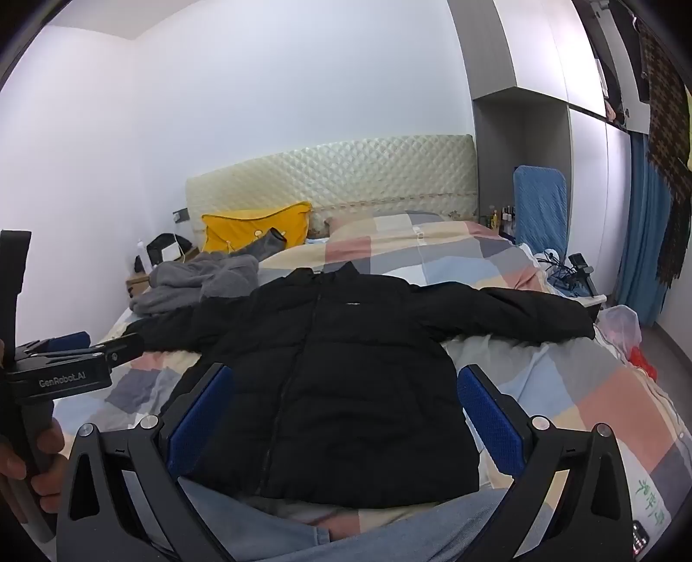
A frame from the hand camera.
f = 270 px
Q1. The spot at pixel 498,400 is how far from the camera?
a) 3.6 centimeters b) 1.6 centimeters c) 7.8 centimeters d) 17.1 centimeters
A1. c)

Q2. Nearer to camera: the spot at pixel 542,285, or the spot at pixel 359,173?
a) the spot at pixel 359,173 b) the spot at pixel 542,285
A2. b)

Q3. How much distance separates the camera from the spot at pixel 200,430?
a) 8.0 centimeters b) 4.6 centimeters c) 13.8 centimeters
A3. a)

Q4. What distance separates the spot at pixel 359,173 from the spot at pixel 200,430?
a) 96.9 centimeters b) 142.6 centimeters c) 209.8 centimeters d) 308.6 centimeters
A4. b)

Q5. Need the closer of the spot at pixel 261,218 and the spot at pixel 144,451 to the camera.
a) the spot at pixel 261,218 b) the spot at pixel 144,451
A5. b)

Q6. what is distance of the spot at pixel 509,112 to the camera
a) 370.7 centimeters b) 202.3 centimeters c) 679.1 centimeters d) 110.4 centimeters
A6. d)

